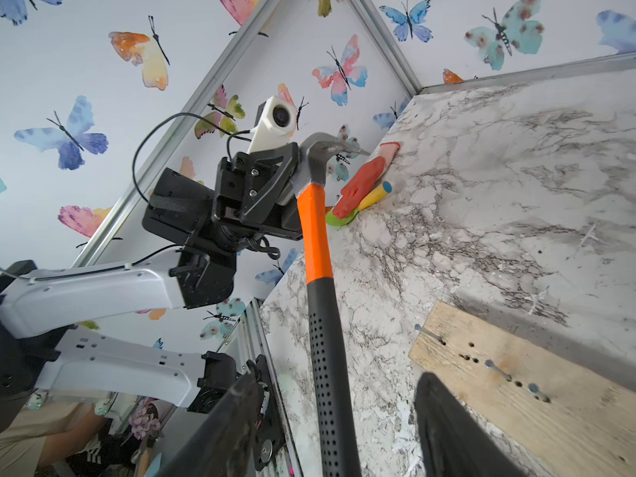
Input: For the next grasp on the pale wooden board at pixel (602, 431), shift left or shift right?
Output: Right.
Input: right shift needed to reach the nail at pixel (490, 363)?
Output: Yes.
Input: How far ahead of your fingertips is the nail at pixel (490, 363), counting only the way the gripper faces? Answer in inches.
Output: It's 4.9 inches.
Input: remaining end effector advance to the pale wooden board? Answer in inches.
Output: About 2.3 inches along the axis.
